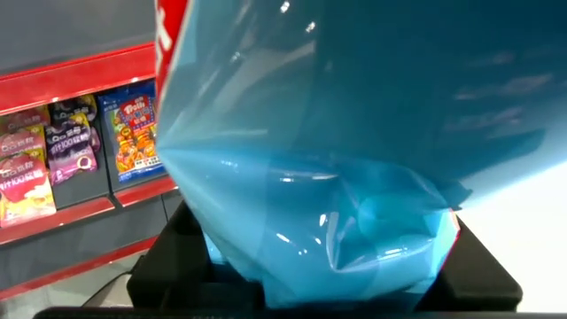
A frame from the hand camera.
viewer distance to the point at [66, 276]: 1.002 m
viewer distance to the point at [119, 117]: 0.715 m
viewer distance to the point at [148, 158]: 0.677 m
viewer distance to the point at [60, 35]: 0.316 m
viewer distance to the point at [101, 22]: 0.326 m
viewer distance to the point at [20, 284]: 0.941 m
